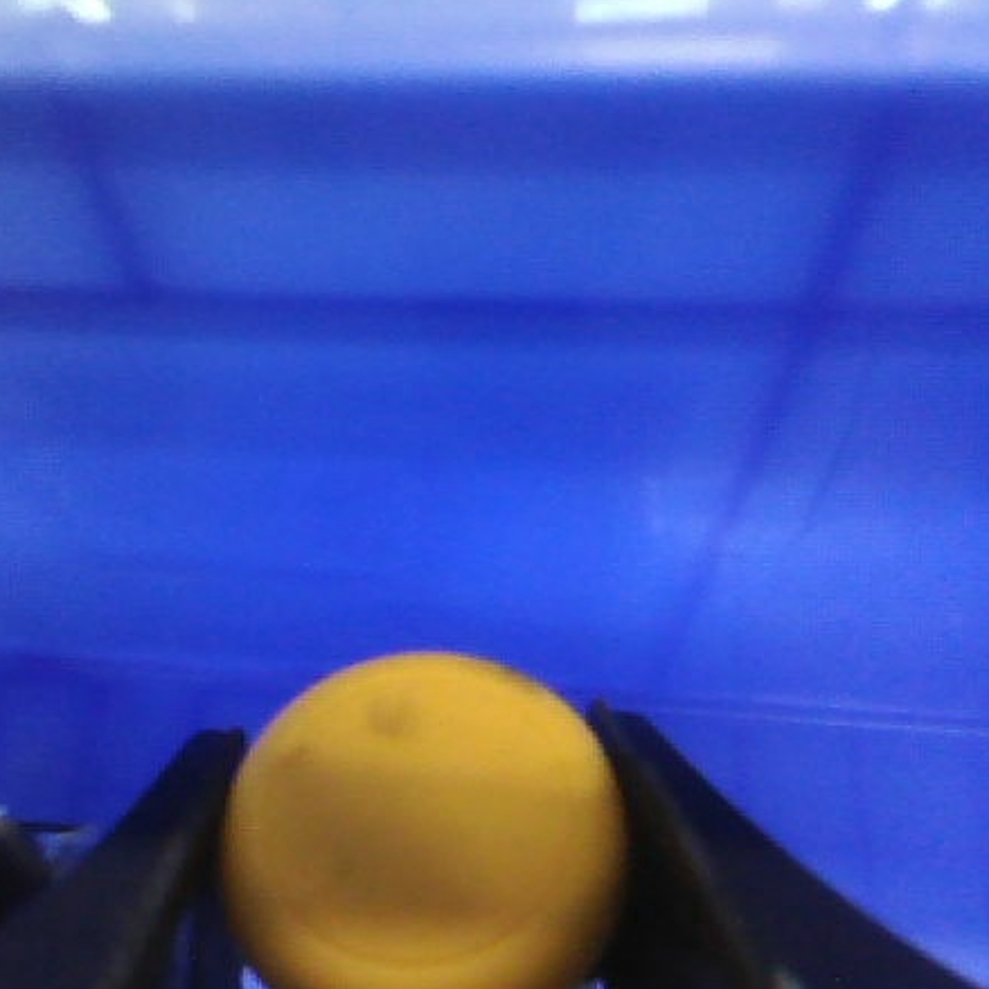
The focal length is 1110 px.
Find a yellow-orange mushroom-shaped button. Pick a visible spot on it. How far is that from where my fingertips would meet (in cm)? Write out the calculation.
Where the fingertips would meet: at (424, 806), depth ≈ 11.7 cm
Yellow-orange mushroom-shaped button: at (426, 821), depth ≈ 9.3 cm
Forward = object depth - fingertip depth = 9.3 - 11.7 = -2.4 cm
Right of the fingertips ≈ 0.0 cm
Down from the fingertips ≈ -0.5 cm
Distance = sqrt(forward^2 + right^2 + down^2) = sqrt((-2.4)^2 + 0.0^2 + (-0.5)^2) = 2.5 cm
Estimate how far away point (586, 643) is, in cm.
21.6
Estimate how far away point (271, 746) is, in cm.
10.0
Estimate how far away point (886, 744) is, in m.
0.227
